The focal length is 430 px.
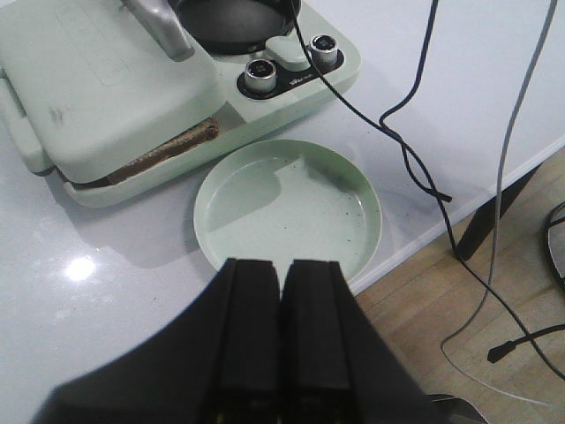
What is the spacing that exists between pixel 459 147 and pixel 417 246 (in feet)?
0.492

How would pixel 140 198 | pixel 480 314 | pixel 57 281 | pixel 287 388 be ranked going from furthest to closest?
pixel 480 314 > pixel 140 198 > pixel 57 281 > pixel 287 388

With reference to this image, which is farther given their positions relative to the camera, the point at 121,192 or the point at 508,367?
the point at 508,367

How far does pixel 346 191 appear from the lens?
0.461 meters

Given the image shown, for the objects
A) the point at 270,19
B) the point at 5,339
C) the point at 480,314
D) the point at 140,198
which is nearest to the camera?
the point at 5,339

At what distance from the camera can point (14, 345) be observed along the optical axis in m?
0.365

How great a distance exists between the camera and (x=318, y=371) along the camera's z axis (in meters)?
0.073

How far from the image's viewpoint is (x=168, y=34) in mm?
381

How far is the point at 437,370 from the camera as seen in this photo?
1.113 meters

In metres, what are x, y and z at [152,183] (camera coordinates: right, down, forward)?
(-0.126, -0.009, 0.417)

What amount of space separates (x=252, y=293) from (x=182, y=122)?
1.028ft

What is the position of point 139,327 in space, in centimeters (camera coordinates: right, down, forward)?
(-12.5, 11.7, 37.9)

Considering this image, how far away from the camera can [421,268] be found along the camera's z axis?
1274mm

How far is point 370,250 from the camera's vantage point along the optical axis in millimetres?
415

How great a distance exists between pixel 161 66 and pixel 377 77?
0.981ft

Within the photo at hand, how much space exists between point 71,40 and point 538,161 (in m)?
0.520

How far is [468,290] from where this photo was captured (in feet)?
4.075

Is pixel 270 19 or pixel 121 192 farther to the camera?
pixel 270 19

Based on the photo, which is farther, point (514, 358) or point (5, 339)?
point (514, 358)

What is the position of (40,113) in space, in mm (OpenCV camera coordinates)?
(-209, -68, 376)

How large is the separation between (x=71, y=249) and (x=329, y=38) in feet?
1.142

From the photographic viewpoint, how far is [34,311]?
38.3 centimetres

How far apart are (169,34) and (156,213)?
0.570 ft
